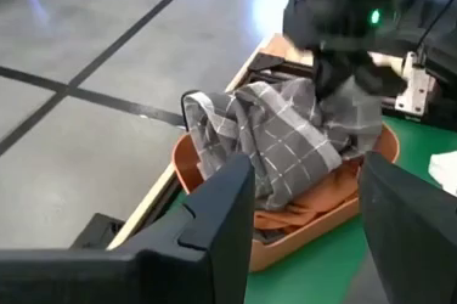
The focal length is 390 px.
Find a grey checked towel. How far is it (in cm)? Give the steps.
Position in the image: (263, 120)
Endpoints: (278, 84), (297, 196)
Size in pixels = sqrt((297 - 278)**2 + (196 - 84)**2) = 114 px
True size ~ 15.3 cm
Distance from the camera = focal length * true size / size in pixels = 390 * 15.3 / 114 = 52.3 cm
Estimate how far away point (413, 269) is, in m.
0.072
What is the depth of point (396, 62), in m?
0.840
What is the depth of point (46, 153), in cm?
179.3
